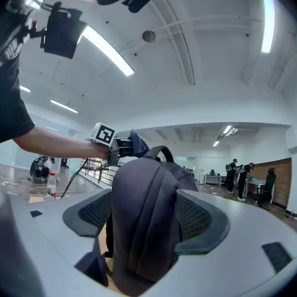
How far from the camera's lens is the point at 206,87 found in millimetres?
1844

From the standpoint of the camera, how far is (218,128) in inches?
160.55

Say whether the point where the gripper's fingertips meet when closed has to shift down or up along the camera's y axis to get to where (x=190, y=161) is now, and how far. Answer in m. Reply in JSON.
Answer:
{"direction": "down", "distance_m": 0.846}

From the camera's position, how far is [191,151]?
5718mm

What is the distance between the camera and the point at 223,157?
15.455 feet

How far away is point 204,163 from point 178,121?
468.9 cm

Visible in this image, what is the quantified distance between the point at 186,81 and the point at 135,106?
182.6cm

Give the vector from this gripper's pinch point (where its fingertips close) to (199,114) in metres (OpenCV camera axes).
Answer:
(1.254, -0.870, 1.774)

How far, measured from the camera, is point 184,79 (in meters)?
2.110

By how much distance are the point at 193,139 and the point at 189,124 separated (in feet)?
13.948

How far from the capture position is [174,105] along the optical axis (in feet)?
7.343

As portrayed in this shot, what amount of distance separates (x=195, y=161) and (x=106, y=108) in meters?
6.160

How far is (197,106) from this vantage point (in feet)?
6.341

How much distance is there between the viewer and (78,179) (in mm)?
2954

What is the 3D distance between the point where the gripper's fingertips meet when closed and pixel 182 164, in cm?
641.0

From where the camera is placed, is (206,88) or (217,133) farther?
(217,133)

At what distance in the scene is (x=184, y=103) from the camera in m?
2.108

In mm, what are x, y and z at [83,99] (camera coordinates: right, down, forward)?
(-2959, -2289, 3079)

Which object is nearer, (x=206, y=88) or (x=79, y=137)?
(x=206, y=88)

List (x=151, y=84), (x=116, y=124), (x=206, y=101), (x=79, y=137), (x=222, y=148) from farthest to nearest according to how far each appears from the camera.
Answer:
1. (x=222, y=148)
2. (x=79, y=137)
3. (x=116, y=124)
4. (x=151, y=84)
5. (x=206, y=101)

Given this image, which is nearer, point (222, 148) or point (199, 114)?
point (199, 114)

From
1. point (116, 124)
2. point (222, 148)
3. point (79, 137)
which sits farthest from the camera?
point (222, 148)

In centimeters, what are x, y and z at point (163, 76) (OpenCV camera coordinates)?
(46.5, -210.9, 213.1)

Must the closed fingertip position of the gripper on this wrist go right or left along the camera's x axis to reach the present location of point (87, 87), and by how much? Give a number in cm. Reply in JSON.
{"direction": "left", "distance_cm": 229.6}

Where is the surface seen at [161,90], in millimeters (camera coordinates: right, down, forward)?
(434, -1820, 2474)

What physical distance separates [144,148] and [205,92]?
2.570m

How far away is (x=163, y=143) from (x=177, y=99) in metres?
4.419
